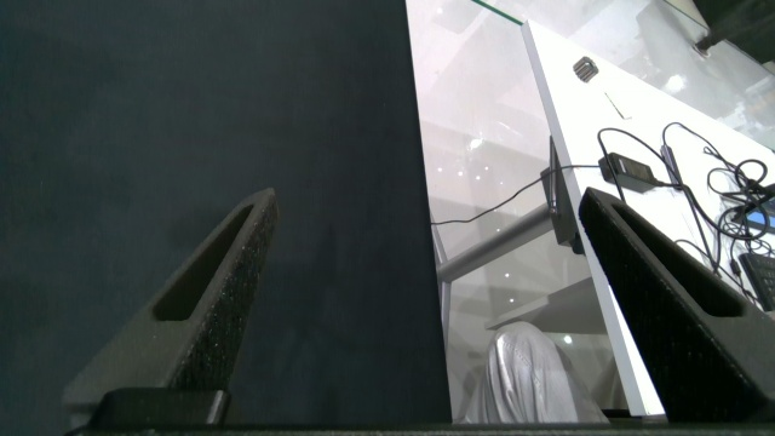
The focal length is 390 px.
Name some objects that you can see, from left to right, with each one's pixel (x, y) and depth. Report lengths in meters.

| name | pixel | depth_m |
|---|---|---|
| silver fabric cover | [527, 378] | 0.794 |
| white desk | [577, 110] | 0.788 |
| small black object | [585, 69] | 0.865 |
| black power adapter | [632, 175] | 0.714 |
| small black object | [675, 176] | 0.855 |
| small black object | [707, 353] | 0.072 |

